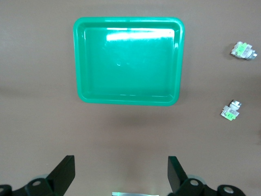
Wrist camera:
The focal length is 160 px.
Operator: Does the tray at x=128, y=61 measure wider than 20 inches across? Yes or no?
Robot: no
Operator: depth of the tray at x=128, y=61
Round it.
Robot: 51 centimetres
